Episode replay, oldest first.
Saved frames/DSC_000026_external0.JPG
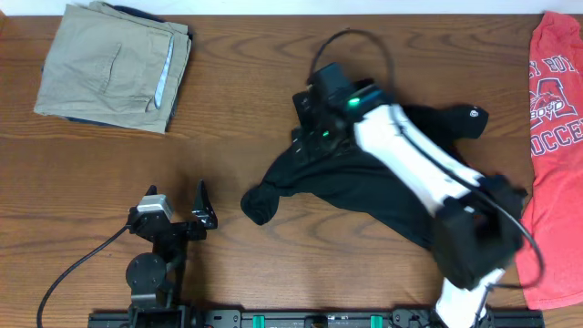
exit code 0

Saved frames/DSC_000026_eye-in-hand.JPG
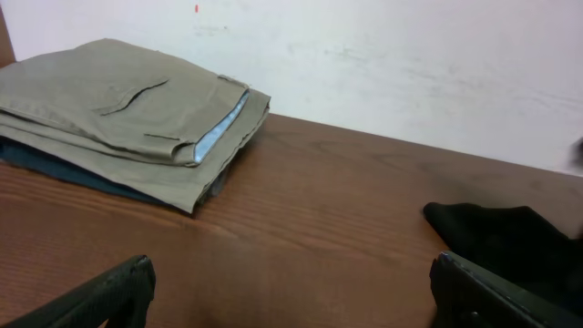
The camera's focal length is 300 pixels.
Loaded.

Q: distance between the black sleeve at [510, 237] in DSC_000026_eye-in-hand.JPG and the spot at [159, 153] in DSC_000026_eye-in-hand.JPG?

approximately 46.3 cm

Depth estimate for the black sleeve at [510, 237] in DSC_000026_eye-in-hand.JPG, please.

approximately 40.3 cm

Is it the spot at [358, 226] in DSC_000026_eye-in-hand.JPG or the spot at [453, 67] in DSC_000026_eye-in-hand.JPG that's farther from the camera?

the spot at [453, 67] in DSC_000026_eye-in-hand.JPG

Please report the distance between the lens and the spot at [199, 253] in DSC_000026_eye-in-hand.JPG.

approximately 29.1 cm

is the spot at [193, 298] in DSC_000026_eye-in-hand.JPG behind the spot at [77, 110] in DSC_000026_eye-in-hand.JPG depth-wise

no

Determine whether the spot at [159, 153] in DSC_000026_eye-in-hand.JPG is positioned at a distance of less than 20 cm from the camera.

no

